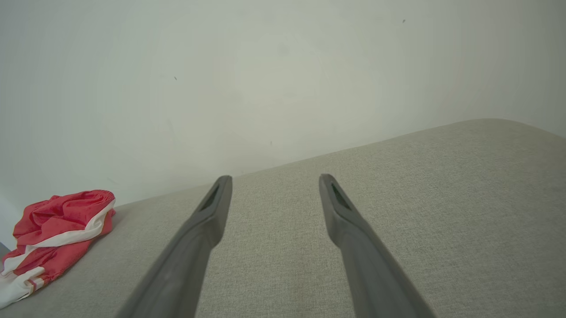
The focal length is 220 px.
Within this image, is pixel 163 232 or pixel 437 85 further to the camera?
pixel 437 85

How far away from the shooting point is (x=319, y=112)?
59.1 cm

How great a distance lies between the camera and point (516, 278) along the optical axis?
0.540 ft

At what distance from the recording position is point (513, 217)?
0.682ft

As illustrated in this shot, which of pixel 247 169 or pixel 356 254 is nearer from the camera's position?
pixel 356 254

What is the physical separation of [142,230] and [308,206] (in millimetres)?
312

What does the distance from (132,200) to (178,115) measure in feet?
1.287

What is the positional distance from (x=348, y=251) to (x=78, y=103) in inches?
34.68

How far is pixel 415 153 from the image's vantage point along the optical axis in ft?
1.180

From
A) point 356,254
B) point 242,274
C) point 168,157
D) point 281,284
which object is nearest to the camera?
point 356,254

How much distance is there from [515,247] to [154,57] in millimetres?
761

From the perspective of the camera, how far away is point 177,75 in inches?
22.58

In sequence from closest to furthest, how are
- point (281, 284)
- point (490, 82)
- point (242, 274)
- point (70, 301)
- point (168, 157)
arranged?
point (281, 284), point (242, 274), point (70, 301), point (490, 82), point (168, 157)

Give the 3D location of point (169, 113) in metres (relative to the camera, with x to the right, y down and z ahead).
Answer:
(-0.332, -0.182, 0.622)

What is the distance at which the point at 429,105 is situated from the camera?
562 millimetres

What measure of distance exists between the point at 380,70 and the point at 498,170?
371 millimetres

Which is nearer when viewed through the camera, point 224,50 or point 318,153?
point 224,50

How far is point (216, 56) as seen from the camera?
546 millimetres

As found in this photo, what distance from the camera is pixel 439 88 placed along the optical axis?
1.782 feet

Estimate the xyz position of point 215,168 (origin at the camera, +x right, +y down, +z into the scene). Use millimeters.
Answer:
(-220, -24, 694)

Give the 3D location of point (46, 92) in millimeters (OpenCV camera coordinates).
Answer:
(-724, -255, 619)

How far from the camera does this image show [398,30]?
0.494 metres

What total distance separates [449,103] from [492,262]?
0.526 metres
